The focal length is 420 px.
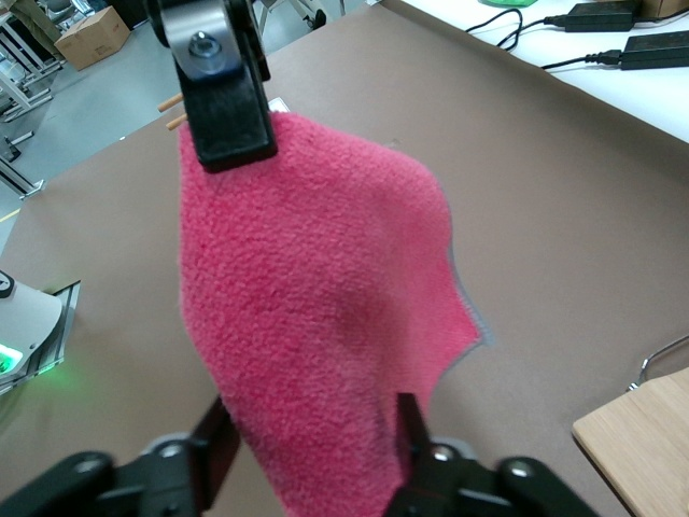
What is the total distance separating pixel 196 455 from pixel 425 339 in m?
0.092

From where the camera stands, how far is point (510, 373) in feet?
1.318

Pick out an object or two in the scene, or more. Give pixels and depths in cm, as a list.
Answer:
- cloth [312, 291]: 12.9 cm

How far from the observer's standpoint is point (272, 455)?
5.40 inches

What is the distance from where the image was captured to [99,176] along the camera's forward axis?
105.6 centimetres

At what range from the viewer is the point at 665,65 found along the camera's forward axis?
1.943ft

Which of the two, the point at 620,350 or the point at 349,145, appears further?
the point at 620,350

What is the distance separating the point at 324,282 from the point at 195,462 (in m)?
0.063

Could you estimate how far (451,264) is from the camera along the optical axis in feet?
0.557

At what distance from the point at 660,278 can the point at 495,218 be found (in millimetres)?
184

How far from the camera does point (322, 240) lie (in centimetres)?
12.9

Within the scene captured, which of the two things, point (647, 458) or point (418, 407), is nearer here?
point (418, 407)

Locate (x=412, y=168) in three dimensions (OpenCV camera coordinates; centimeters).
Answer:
(2.4, -3.3, 14.9)

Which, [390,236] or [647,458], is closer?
[390,236]

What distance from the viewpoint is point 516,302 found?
0.446 m

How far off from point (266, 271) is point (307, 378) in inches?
1.44

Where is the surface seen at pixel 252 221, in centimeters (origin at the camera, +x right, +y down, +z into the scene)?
(-2.8, -1.2, 12.5)

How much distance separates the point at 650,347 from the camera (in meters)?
0.372
